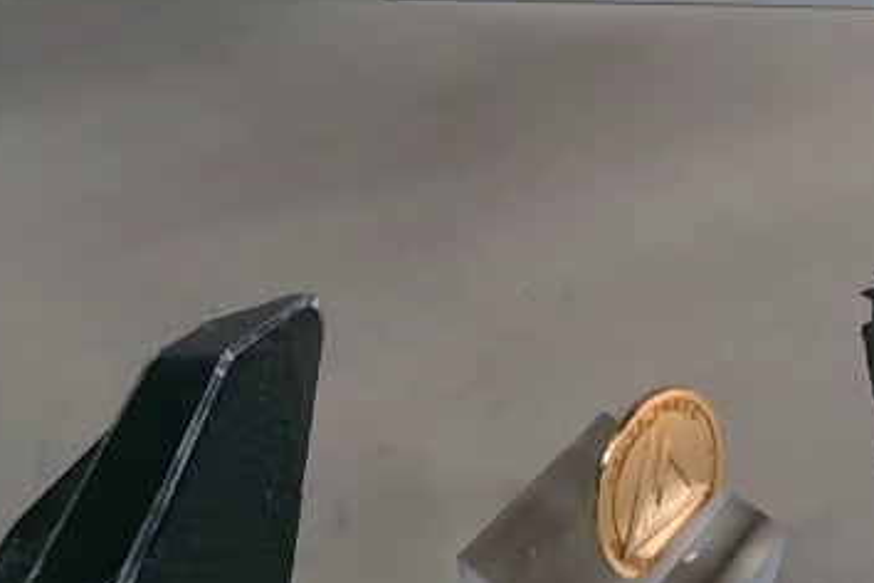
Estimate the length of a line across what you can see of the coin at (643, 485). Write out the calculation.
Real size ≈ 2.2 cm
Endpoints: (597, 543), (710, 405)
Apparent size = √((710 - 597)² + (543 - 405)²) = 178 px
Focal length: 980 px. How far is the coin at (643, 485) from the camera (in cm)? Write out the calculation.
Depth = focal length × real size / apparent size = 980 × 2.2 / 178 = 12.1 cm
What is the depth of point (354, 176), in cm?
21.7
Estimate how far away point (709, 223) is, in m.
0.195
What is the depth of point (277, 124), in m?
0.234
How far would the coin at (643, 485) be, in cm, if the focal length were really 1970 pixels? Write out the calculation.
Depth = focal length × real size / apparent size = 1970 × 2.2 / 178 = 24.3 cm
